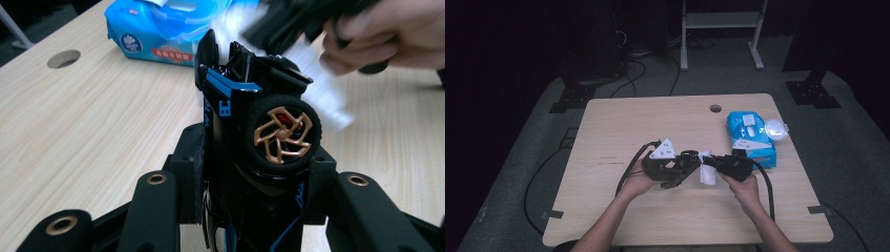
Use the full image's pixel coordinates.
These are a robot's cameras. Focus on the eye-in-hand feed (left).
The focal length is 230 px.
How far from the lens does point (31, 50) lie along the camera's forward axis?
1.255 feet

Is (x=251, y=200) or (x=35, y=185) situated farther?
(x=35, y=185)

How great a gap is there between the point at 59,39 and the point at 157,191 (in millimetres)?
461

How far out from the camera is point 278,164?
73 mm

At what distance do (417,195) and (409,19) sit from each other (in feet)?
0.470

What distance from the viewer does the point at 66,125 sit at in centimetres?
26.9

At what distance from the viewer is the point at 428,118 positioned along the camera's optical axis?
0.791 feet

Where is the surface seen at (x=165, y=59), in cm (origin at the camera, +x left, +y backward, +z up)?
(8.0, -31.8, 9.3)

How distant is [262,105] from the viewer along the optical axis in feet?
0.234

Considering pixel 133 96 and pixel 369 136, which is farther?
pixel 133 96

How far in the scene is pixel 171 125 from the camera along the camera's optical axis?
258 mm

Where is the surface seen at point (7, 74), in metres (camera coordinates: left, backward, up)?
(0.325, -0.342, 0.079)

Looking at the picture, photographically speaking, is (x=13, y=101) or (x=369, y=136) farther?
(x=13, y=101)

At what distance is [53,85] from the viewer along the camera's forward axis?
1.043 feet

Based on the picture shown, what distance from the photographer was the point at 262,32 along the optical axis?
12.5 centimetres

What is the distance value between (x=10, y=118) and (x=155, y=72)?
0.614 ft

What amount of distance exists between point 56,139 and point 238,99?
0.876 feet
